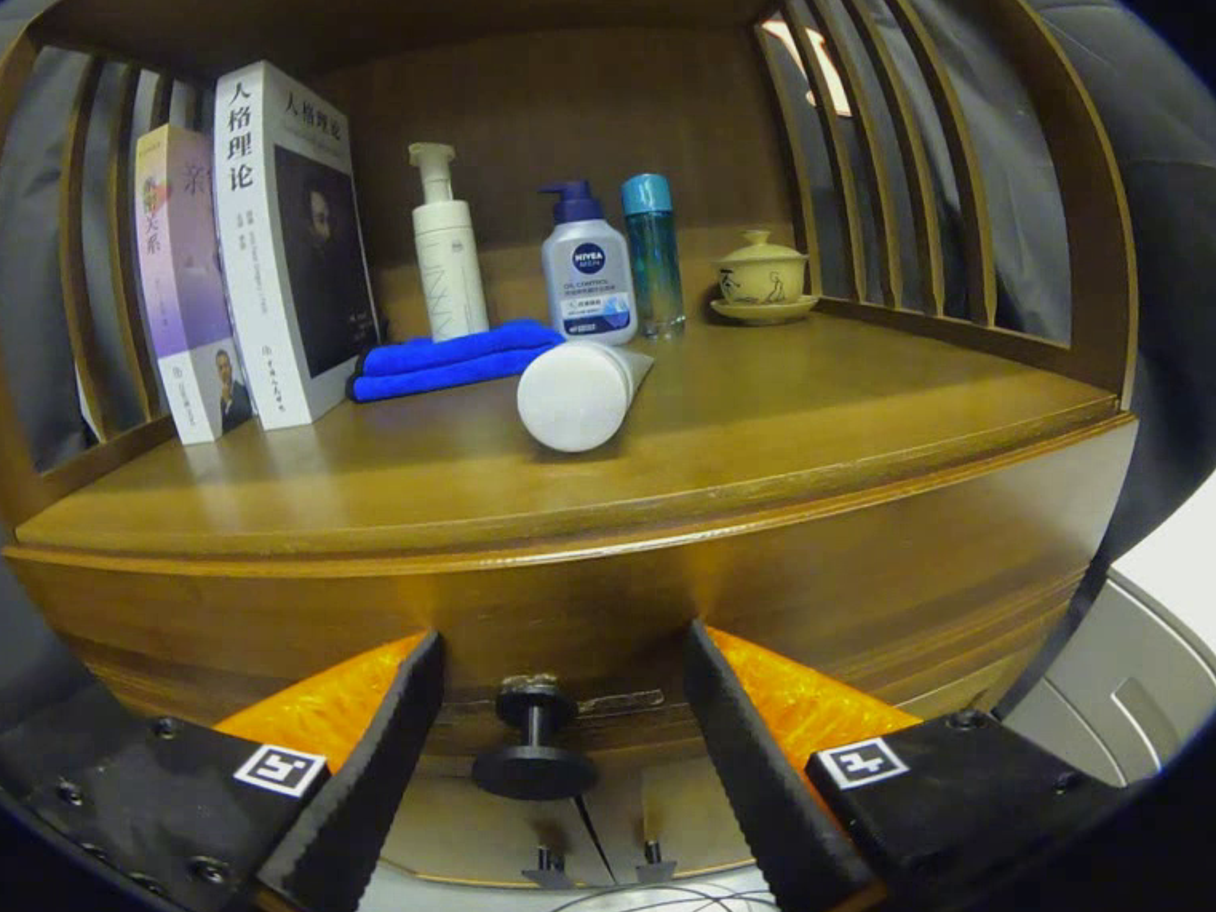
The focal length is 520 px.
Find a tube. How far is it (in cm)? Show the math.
Location: (580, 393)
Edges: (525, 369), (627, 415)
Apparent span = √((627 − 525)² + (415 − 369)²) = 112 px
True span ≈ 3.7 cm
Depth = focal length × true span ÷ apparent span = 520 × 3.7 ÷ 112 = 17.2 cm
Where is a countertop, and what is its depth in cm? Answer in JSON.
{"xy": [810, 443], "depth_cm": 15.9}
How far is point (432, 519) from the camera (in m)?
0.147
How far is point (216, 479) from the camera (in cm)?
20.1
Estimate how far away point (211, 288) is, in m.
0.266
